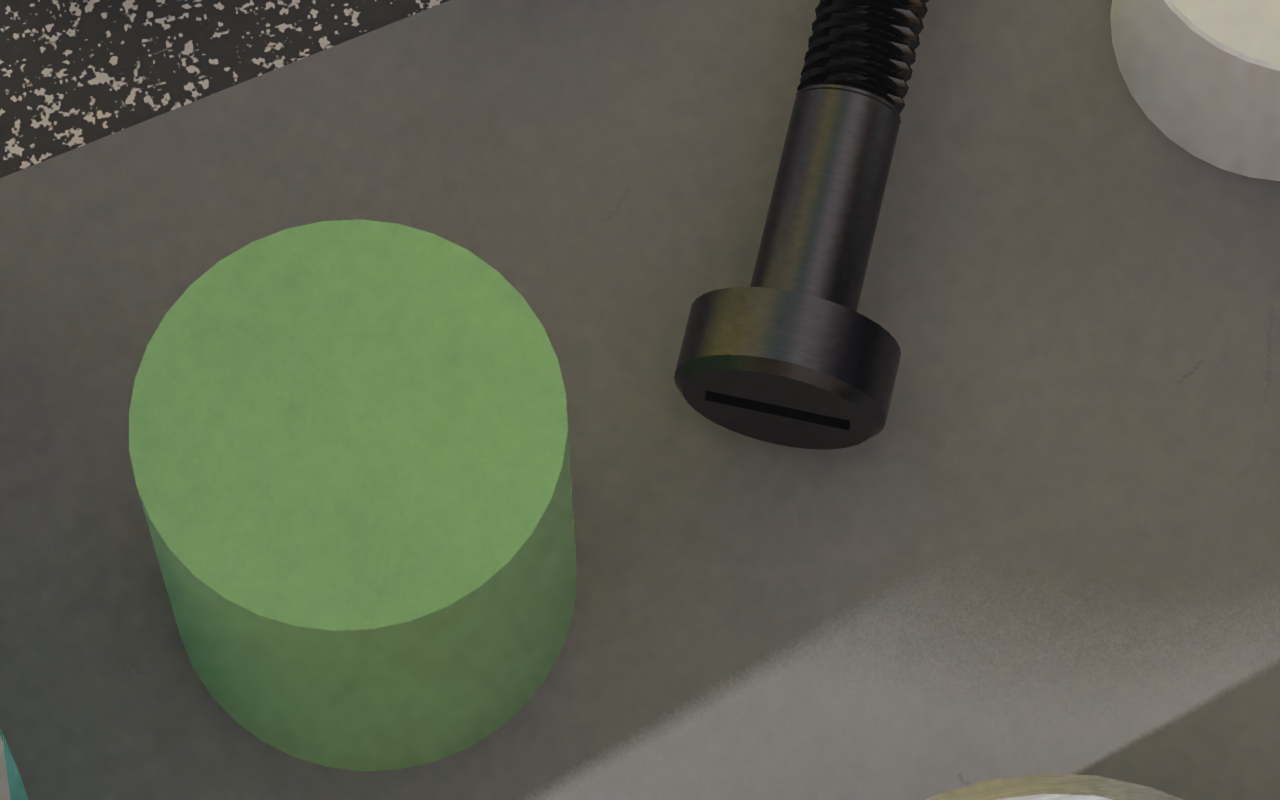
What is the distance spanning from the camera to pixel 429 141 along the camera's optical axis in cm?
75.9

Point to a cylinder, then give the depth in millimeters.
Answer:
[359,491], 673 millimeters

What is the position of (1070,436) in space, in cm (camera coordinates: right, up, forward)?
(6.1, -0.5, 74.1)

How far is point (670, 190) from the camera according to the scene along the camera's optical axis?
0.76 metres

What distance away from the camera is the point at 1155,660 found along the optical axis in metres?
0.73

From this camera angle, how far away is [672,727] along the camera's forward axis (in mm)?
726

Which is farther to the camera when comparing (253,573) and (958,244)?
(958,244)

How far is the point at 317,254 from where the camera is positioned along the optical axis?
685 mm

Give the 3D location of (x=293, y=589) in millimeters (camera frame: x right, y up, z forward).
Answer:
(-45, -24, 668)

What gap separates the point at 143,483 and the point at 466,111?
4.28 inches

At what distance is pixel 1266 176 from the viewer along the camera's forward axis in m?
0.75

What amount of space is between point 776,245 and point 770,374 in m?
0.02

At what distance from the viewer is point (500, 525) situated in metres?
0.67

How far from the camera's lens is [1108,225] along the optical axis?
0.75m

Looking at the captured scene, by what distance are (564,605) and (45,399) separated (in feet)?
0.28

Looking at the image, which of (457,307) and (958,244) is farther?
(958,244)

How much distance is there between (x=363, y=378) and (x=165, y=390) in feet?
0.09
